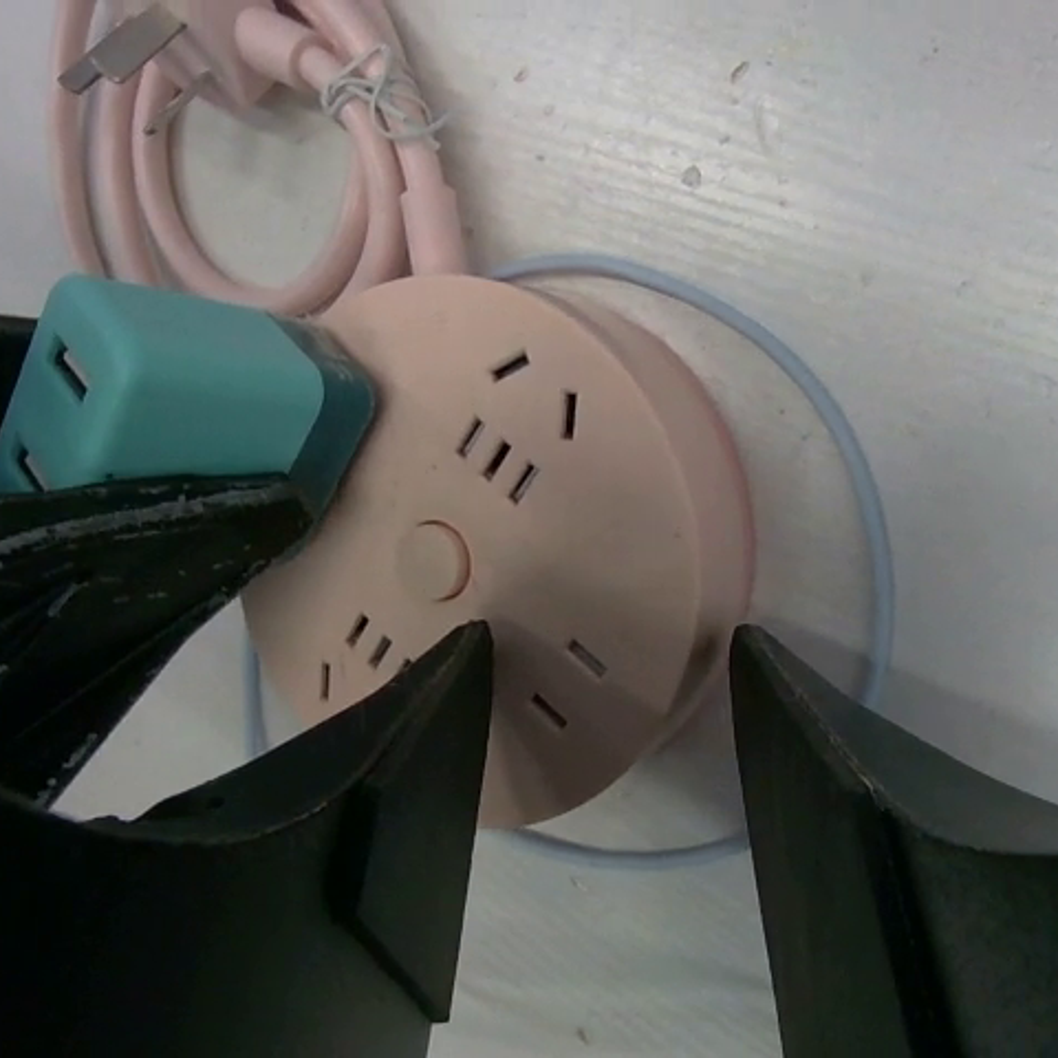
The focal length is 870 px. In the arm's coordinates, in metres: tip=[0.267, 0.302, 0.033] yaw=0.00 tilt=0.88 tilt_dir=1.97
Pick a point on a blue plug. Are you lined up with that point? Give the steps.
Blue plug: at (144, 384)
Where the gripper would land if lowered straight down: (611, 647)
Gap right in the picture ≈ -0.044 m
Gap up in the picture ≈ 0.042 m
Picture right, in the arm's axes = (cos(yaw), sin(yaw)) = (cos(0.00), sin(0.00)) = (1.000, 0.000)
Picture up, in the arm's axes = (-sin(yaw), cos(yaw)) = (0.000, 1.000)
Move = gap right · picture right + gap up · picture up = -0.044 · (1.000, 0.000) + 0.042 · (0.000, 1.000) = (-0.044, 0.042) m
New position = tip + move = (0.267, 0.302) + (-0.044, 0.042) = (0.223, 0.344) m
Length of the move = √((-0.044)² + 0.042²) = 0.061 m
Lined up (within 0.02 m)? 0.061 ≥ 0.02, so no
